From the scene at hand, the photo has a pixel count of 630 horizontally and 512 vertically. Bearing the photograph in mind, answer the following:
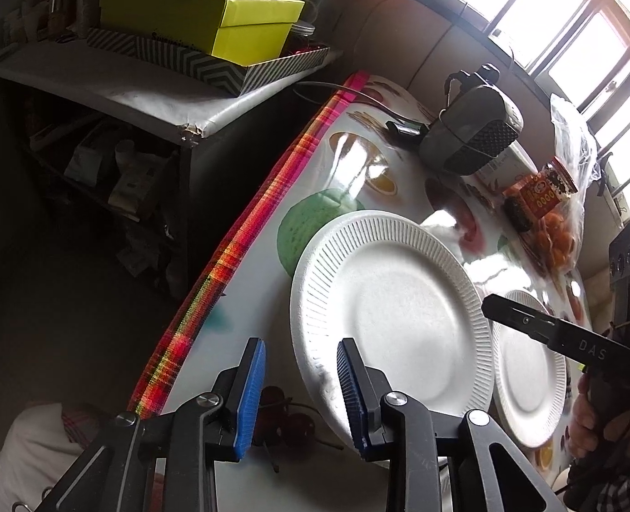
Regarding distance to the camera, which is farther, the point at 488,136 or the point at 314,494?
the point at 488,136

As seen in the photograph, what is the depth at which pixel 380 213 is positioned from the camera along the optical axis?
0.19 metres

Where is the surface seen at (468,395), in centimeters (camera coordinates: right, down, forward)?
(10.8, 9.3, 15.3)

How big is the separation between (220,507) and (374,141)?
331 mm

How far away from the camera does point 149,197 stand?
1.289 ft

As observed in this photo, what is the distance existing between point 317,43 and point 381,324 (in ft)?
1.40

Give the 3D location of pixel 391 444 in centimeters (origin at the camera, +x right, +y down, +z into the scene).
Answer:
(2.2, 5.0, 6.1)

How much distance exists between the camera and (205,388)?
11.5 cm

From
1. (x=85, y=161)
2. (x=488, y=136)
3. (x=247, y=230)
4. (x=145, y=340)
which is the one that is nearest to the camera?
(x=247, y=230)

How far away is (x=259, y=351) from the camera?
0.349ft

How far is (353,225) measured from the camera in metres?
0.17

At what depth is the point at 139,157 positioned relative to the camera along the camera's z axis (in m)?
0.40

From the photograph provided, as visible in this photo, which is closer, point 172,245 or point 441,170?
point 441,170

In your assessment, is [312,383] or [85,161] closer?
[312,383]

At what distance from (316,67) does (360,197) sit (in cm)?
32.1

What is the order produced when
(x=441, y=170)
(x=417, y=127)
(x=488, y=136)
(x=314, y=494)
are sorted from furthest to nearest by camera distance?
(x=417, y=127)
(x=441, y=170)
(x=488, y=136)
(x=314, y=494)

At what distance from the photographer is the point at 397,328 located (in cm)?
16.5

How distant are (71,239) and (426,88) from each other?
1.09 meters

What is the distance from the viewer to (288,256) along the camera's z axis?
0.548ft

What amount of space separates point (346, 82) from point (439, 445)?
45.5 cm

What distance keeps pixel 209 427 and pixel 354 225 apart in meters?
0.14

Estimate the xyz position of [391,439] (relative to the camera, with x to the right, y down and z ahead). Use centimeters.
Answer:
(2.2, 4.9, 6.2)

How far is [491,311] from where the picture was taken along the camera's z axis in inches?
6.91
